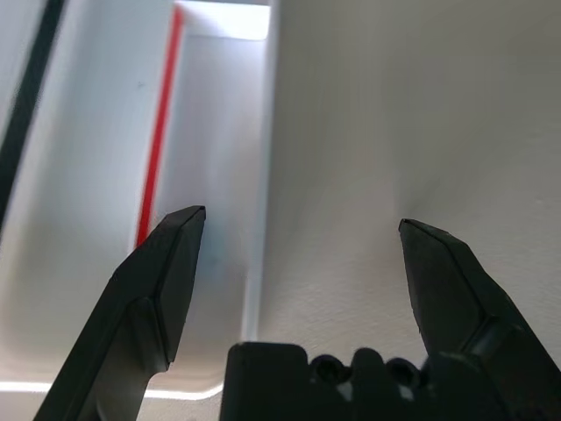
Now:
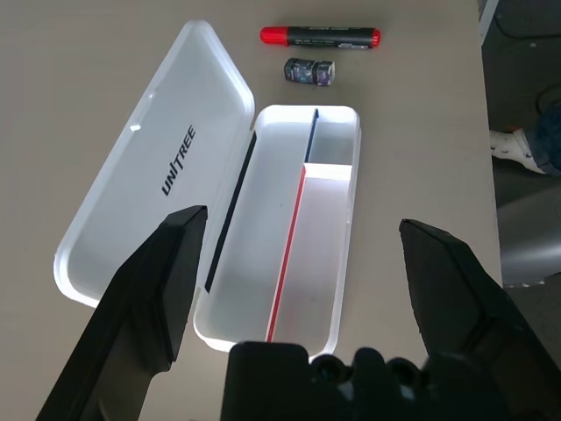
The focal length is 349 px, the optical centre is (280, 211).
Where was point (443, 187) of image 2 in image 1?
[495, 174]
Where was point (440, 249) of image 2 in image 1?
on the gripper
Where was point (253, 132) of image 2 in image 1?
out of view
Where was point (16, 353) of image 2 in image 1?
out of view
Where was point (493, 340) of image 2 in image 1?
on the gripper
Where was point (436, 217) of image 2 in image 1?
[469, 230]
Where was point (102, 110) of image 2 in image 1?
out of view
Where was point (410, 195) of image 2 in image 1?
[436, 174]
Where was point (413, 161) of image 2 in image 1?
[456, 110]
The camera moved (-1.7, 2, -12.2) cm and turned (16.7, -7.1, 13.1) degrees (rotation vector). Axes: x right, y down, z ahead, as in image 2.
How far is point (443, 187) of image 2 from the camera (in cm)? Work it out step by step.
In image 1: (495, 174)
Lens distortion: small
With the camera's turn undone = (495, 174) rotated by (-16.7, 7.1, -13.1) degrees = (554, 220)
Parallax in x = 554 − 443 = 111 px
Pixels from centre = 554 − 280 = 274 px
Depth = (focal length × move right − pixels from centre × move ahead) / parallax = (349 × (-1.7) − 274 × (-12.2)) / 111 = (-593.3 − (-3342.8)) / 111 = 2749.5 / 111 = 24.8 cm
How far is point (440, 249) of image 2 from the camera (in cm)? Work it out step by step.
In image 1: it moves with the camera, so can't triangulate
Depth by eye ≈ 9.3 cm
